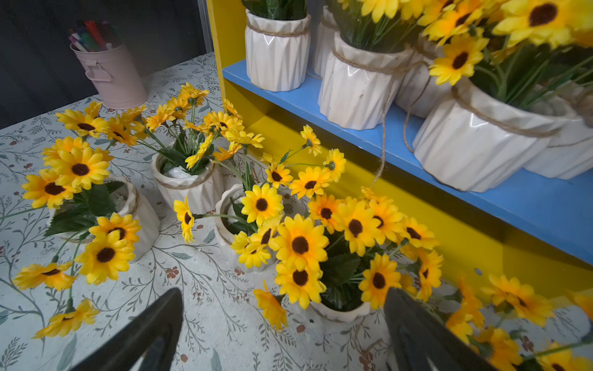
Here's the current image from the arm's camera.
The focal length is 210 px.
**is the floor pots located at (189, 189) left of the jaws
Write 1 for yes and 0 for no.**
1

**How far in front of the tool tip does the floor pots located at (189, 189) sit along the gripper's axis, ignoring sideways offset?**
~185 millimeters

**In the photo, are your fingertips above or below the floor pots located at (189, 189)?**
below

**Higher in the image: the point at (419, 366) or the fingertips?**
the fingertips

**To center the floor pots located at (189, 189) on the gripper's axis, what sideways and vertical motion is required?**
left 136 millimeters; down 47 millimeters

